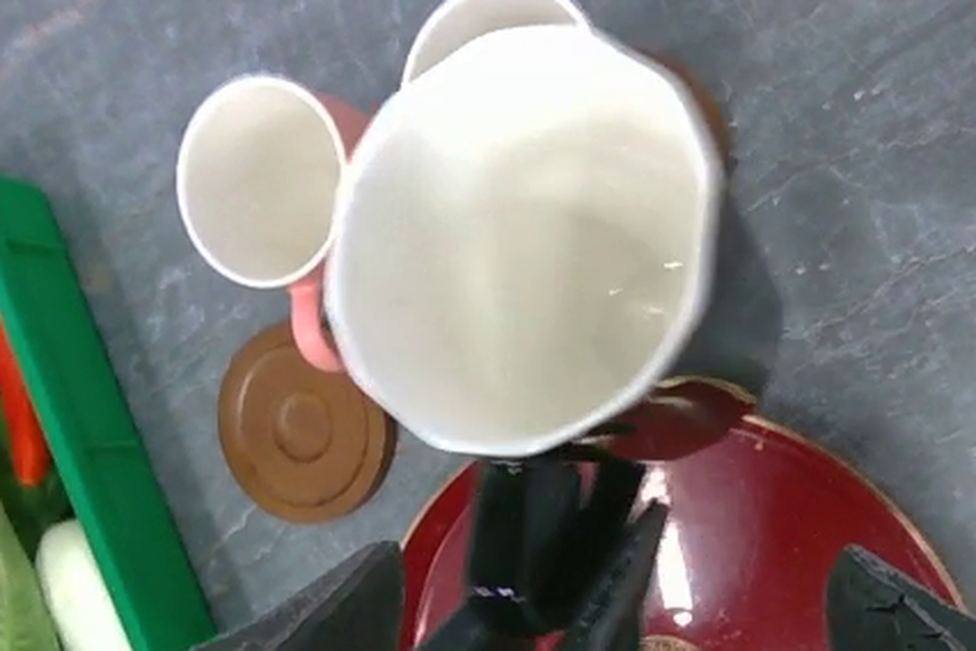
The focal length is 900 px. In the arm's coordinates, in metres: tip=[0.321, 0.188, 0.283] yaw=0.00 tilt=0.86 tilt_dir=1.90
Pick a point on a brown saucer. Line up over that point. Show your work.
Brown saucer: at (303, 441)
Going straight down, the gripper lands at: (820, 454)
Gap right in the image: about -0.278 m
Gap up in the image: about 0.002 m
Image right, in the arm's axes = (cos(yaw), sin(yaw)) = (cos(0.00), sin(0.00)) = (1.000, 0.000)
Image up, in the arm's axes = (-sin(yaw), cos(yaw)) = (0.000, 1.000)
Move = gap right * image right + gap up * image up = -0.278 * (1.000, 0.000) + 0.002 * (0.000, 1.000) = (-0.278, 0.002) m
Goal = tip + move = (0.321, 0.188) + (-0.278, 0.002) = (0.043, 0.190) m
Distance to move = sqrt((-0.278)^2 + 0.002^2) = 0.278 m
Lined up already (within 0.02 m)? 0.278 >= 0.02, so no
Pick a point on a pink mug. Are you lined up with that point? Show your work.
Pink mug: at (269, 143)
Going straight down, the gripper lands at: (820, 454)
Gap right in the image: about -0.223 m
Gap up in the image: about 0.134 m
Image right, in the arm's axes = (cos(yaw), sin(yaw)) = (cos(0.00), sin(0.00)) = (1.000, 0.000)
Image up, in the arm's axes = (-sin(yaw), cos(yaw)) = (0.000, 1.000)
Move = gap right * image right + gap up * image up = -0.223 * (1.000, 0.000) + 0.134 * (0.000, 1.000) = (-0.223, 0.134) m
Goal = tip + move = (0.321, 0.188) + (-0.223, 0.134) = (0.098, 0.322) m
Distance to move = sqrt((-0.223)^2 + 0.134^2) = 0.260 m
Lined up (within 0.02 m)? 0.260 >= 0.02, so no
